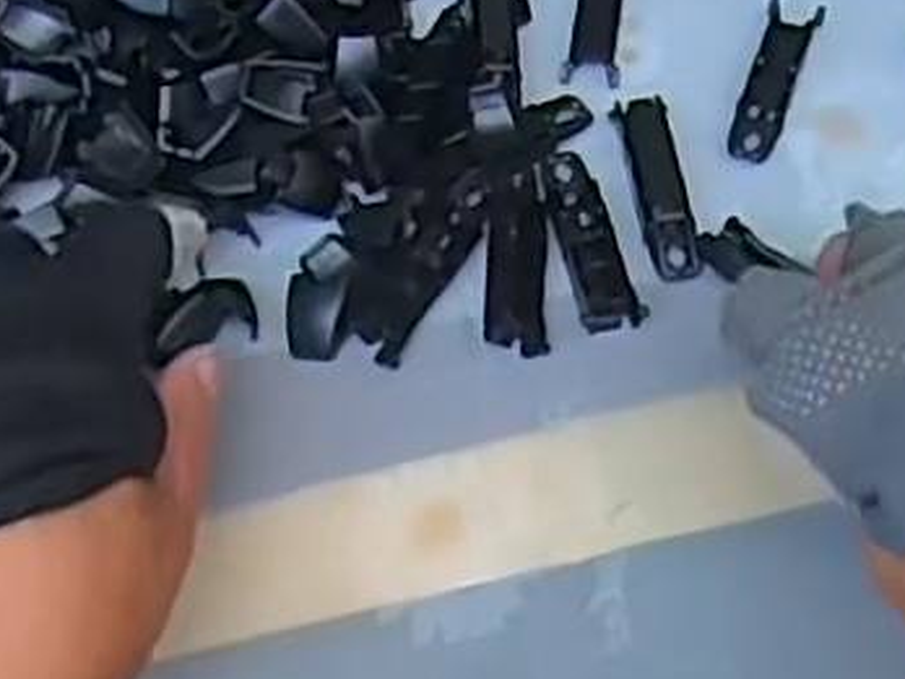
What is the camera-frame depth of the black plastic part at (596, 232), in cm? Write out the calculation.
Opposite edges: (551, 155), (618, 328)
Real size across the view ≈ 5.4 cm
Size in pixels = √((618 - 551)² + (328 - 155)²) = 186 px
Focal length ≈ 1460 px
Depth = focal length × real size / size in pixels = 1460 × 5.4 / 186 = 42.4 cm
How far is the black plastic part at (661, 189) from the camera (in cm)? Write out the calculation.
Opposite edges: (635, 99), (682, 281)
Real size across the view ≈ 5.6 cm
Size in pixels = √((682 - 635)² + (281 - 99)²) = 188 px
Depth = focal length × real size / size in pixels = 1460 × 5.6 / 188 = 43.5 cm
